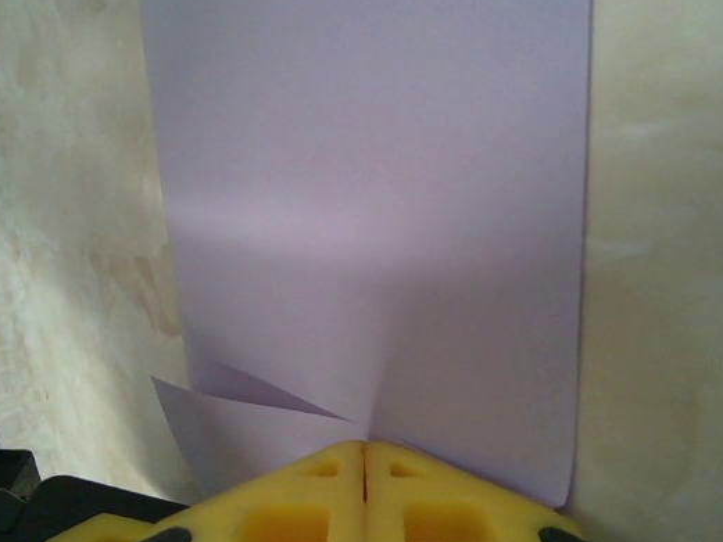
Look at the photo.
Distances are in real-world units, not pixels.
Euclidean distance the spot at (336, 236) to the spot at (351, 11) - 1.4 inches
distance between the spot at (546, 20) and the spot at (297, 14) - 1.7 inches
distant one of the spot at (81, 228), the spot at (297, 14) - the spot at (81, 228)
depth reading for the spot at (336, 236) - 3.6 inches
